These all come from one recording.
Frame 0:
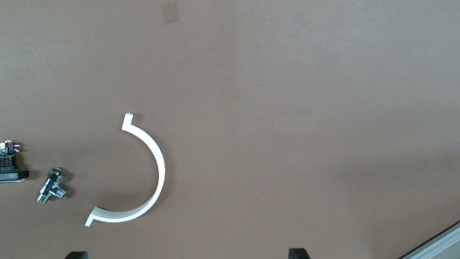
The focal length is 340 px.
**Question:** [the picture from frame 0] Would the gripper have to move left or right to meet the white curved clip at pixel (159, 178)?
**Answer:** Left.

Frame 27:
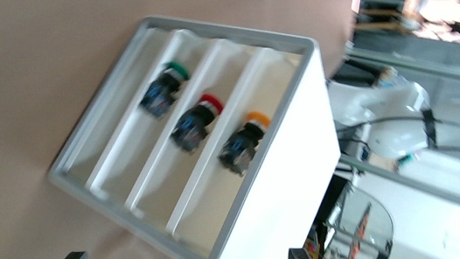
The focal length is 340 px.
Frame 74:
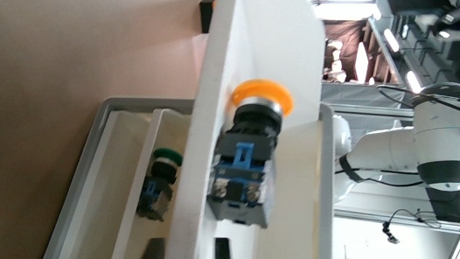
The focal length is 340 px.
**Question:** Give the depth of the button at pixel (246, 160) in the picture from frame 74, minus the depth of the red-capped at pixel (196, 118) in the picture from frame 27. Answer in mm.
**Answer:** -260 mm.

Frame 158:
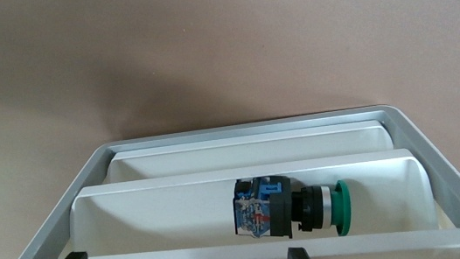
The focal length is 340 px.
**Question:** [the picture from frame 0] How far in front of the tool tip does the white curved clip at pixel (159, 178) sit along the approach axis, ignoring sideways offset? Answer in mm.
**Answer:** 373 mm.

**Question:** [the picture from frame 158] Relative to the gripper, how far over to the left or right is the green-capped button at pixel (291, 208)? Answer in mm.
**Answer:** Right: 63 mm.

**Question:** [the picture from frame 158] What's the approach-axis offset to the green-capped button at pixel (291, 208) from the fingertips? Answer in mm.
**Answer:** 58 mm.

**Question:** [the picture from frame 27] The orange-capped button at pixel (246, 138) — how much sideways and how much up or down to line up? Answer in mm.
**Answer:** Right: 52 mm; up: 29 mm.

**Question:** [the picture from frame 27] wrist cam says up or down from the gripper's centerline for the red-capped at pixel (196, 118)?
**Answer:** Up.

